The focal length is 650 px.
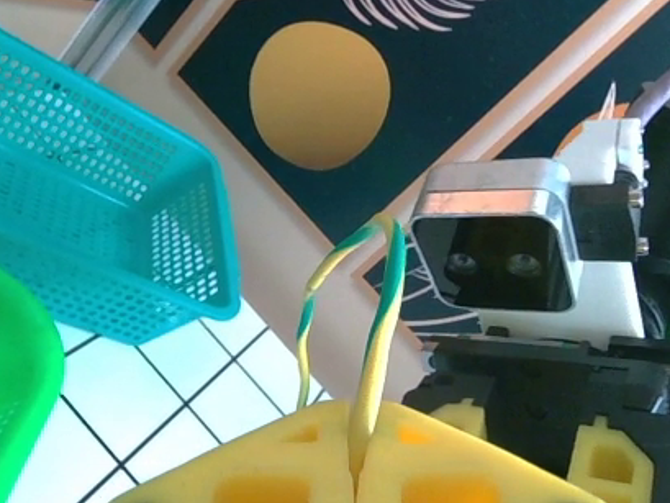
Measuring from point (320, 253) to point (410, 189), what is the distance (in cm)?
14.2

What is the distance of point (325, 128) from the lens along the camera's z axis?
2.558 feet

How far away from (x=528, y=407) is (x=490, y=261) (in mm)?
50

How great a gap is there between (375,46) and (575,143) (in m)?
0.58

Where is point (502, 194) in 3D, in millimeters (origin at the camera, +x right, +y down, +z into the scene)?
(45, -15, 172)

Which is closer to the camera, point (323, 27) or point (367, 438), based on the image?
point (367, 438)

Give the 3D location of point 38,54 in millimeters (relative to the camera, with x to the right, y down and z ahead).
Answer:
(-290, -192, 622)

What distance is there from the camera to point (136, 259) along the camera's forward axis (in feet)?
2.28

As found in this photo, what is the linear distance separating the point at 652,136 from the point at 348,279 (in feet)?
1.96

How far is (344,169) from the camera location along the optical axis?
0.79 metres

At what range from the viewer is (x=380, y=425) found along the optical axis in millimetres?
85

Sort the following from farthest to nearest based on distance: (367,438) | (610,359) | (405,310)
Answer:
1. (405,310)
2. (610,359)
3. (367,438)

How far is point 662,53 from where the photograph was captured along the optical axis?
642mm

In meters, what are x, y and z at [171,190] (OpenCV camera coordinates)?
(-0.187, -0.070, 0.741)

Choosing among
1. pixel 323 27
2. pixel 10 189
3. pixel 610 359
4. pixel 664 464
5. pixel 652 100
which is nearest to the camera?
pixel 664 464

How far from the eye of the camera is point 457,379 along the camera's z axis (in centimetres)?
20.7

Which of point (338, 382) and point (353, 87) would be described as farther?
point (338, 382)

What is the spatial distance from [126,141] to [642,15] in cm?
56.0

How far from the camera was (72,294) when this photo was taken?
1.753ft

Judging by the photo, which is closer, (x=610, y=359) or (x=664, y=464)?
(x=664, y=464)

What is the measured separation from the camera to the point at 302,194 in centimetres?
81.1

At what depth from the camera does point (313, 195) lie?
2.647 feet

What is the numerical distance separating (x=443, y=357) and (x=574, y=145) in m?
0.08
